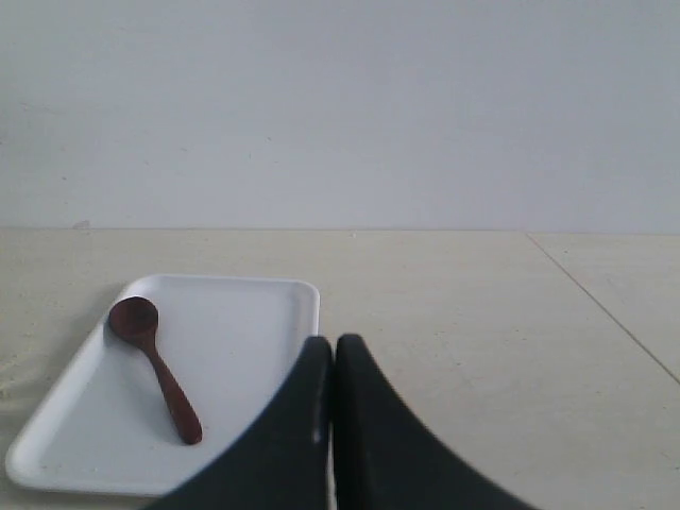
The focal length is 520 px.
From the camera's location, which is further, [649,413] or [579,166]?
[579,166]

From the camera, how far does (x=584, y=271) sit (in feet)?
2.092

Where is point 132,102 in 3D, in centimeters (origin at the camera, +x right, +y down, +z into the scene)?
(-23.8, -15.1, 61.0)

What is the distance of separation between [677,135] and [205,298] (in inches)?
24.28

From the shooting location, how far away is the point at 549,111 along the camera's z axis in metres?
0.647

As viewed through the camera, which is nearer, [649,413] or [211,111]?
[649,413]

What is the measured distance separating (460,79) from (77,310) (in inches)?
19.07

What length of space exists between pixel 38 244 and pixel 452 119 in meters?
0.518

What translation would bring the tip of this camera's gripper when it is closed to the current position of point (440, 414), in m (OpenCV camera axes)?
(0.080, 0.109, 0.288)

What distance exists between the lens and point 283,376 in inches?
17.12

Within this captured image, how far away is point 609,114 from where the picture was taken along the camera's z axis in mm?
655

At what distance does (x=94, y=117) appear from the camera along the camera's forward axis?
0.616m

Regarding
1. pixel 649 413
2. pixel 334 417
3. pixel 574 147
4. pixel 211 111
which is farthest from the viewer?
pixel 574 147

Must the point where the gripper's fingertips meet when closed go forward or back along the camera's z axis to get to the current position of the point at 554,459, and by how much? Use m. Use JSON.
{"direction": "forward", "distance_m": 0.254}

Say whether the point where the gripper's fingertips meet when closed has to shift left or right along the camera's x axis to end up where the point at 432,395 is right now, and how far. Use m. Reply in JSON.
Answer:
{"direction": "right", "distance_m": 0.078}

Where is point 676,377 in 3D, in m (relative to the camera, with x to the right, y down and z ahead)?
(0.296, 0.127, 0.463)

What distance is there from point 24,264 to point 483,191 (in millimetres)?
560

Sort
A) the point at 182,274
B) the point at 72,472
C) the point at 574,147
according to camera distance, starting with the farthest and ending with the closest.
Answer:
the point at 574,147 > the point at 182,274 > the point at 72,472

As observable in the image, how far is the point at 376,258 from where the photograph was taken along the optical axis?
63.9cm

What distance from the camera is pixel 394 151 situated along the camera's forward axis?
0.659 metres

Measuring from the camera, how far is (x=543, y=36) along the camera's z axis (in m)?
0.602

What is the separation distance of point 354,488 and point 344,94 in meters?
0.584

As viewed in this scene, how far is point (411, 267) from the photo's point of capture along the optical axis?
2.047 feet

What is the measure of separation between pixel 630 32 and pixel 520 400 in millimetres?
449

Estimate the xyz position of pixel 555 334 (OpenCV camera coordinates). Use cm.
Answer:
(21.2, 9.9, 51.4)

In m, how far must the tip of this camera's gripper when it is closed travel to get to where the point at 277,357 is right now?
0.350
